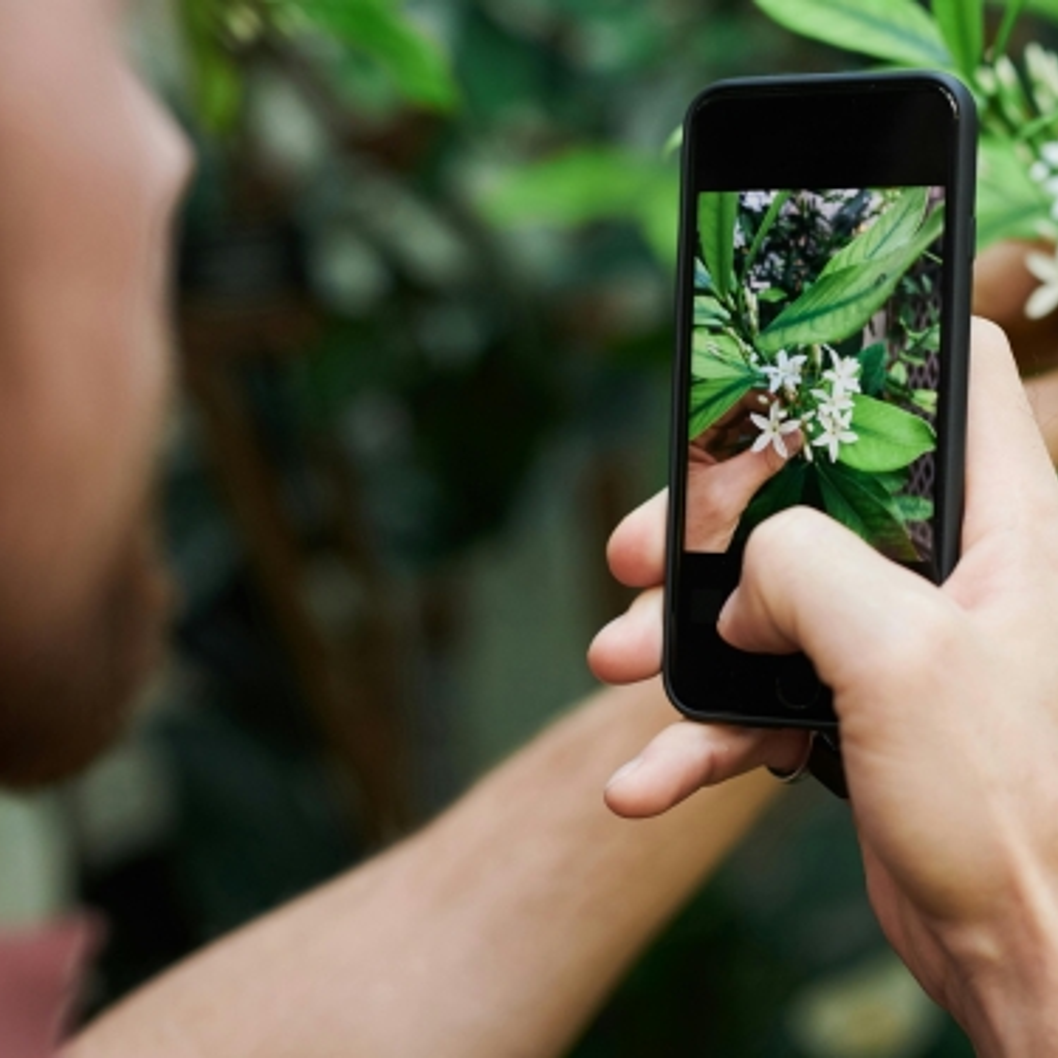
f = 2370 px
- Looking at this picture, how long is the black smartphone at (x=816, y=351)?
- ~138 mm
- Can the hand, opened 90 mm, get around the black smartphone at (x=816, y=351)? Answer yes or no.
- yes
- From the camera, how far is the black smartphone at (x=816, y=351)?
- ~495 mm
